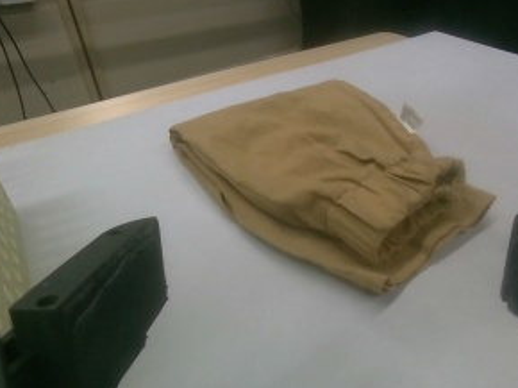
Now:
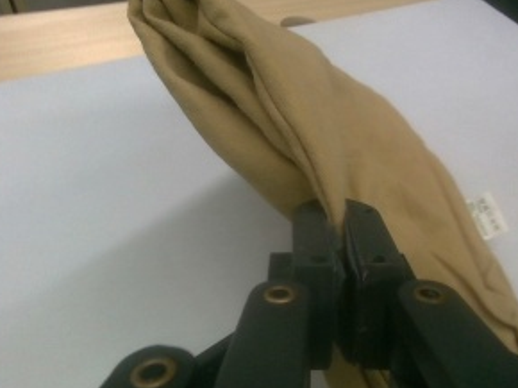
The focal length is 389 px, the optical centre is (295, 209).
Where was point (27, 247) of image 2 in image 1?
[144, 172]
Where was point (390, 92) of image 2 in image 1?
[363, 90]
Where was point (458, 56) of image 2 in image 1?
[419, 65]
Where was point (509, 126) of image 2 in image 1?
[458, 96]
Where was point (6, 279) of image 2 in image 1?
[134, 184]
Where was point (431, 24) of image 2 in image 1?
[399, 52]
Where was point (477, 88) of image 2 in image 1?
[433, 80]
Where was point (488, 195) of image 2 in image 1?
[435, 131]
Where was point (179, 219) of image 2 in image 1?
hidden
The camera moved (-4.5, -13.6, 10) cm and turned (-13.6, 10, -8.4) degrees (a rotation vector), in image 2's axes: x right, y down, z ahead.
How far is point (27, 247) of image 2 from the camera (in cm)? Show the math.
In image 1: (144, 172)
Lens distortion: small
Corrected for the turn = (144, 172) rotated by (13.6, -10, 8.4) degrees = (62, 35)
Shift in y = 35 - 247 = -212 px
Pixels from centre = 35 - 209 = -174 px
Depth = (focal length * move down - pixels from centre * move ahead) / shift = (389 * (-13.6) - (-174) * 10) / (-212) = (-5290.4 - (-1740)) / (-212) = -3550.4 / (-212) = 16.7 cm
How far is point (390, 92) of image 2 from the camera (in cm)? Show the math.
In image 1: (363, 90)
Lens distortion: small
Corrected for the turn = (363, 90) rotated by (13.6, -10, 8.4) degrees = (323, -10)
Shift in y = -10 - 92 = -102 px
Pixels from centre = -10 - 209 = -219 px
Depth = (focal length * move down - pixels from centre * move ahead) / shift = (389 * (-13.6) - (-219) * 10) / (-102) = (-5290.4 - (-2190)) / (-102) = -3100.4 / (-102) = 30.4 cm
